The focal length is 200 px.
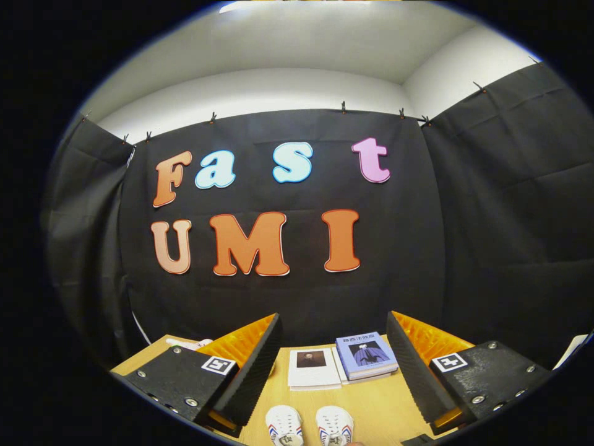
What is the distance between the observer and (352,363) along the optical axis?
44.0 cm

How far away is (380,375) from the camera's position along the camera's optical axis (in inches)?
15.65

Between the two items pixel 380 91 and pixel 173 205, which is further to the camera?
pixel 380 91

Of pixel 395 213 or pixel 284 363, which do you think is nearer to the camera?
pixel 284 363

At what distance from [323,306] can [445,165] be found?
3.596ft

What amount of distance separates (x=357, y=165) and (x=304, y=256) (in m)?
0.560

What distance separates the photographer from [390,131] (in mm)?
975

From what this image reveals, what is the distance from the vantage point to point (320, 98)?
4.385 ft

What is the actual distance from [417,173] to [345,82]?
1.270 meters

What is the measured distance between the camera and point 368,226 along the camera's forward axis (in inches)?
35.07

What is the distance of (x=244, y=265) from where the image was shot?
0.880 metres

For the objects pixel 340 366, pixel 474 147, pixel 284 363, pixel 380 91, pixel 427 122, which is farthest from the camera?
pixel 380 91

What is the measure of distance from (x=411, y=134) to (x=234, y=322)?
61.00 inches

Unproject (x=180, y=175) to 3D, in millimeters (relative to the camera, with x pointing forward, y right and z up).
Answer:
(982, -665, 303)

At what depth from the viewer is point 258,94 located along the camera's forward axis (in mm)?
1324

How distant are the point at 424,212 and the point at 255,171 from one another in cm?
88.8

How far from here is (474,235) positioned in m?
0.701

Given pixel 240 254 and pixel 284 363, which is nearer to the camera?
pixel 284 363

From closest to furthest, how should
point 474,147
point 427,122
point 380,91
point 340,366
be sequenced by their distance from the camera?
point 340,366
point 474,147
point 427,122
point 380,91

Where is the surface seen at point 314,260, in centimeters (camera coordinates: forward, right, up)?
(87.6, 7.2, -18.8)

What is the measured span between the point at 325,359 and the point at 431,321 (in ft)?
2.221

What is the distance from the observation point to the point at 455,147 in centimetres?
83.0

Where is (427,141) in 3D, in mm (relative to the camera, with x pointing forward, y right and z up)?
(1023, 817, 633)
